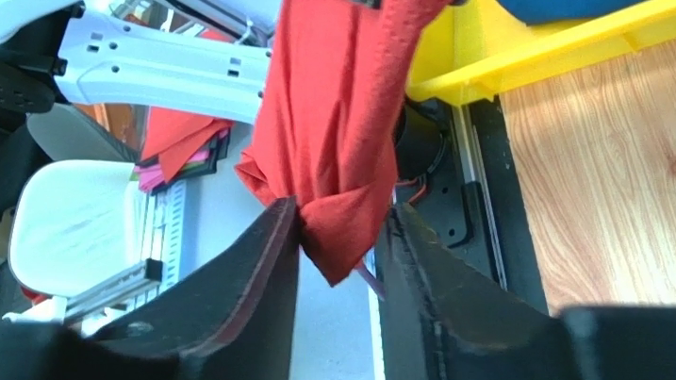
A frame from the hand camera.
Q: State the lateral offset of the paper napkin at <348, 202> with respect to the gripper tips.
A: 0.002m right
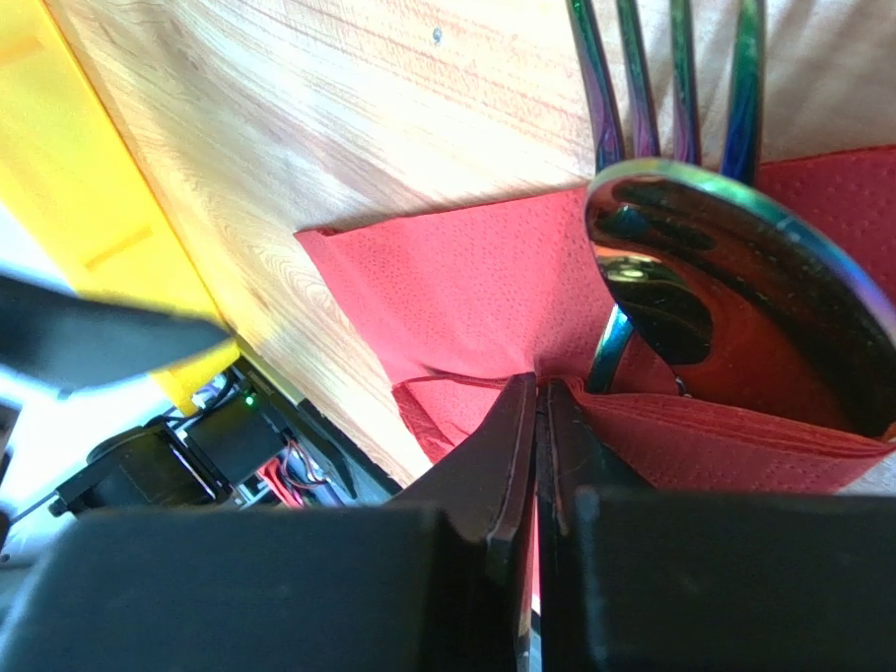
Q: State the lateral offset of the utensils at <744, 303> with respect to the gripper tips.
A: 0.028m right
